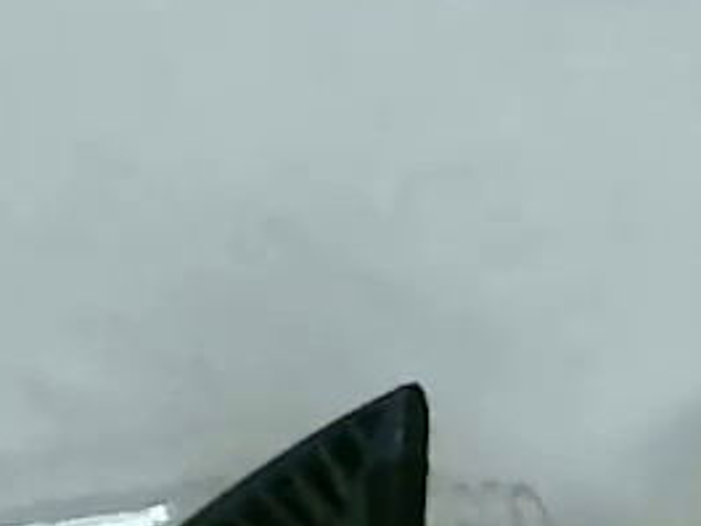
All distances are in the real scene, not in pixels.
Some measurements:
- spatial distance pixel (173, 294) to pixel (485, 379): 4.8 centimeters.
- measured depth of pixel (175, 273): 17.1 centimeters.
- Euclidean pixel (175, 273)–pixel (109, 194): 1.5 centimeters.
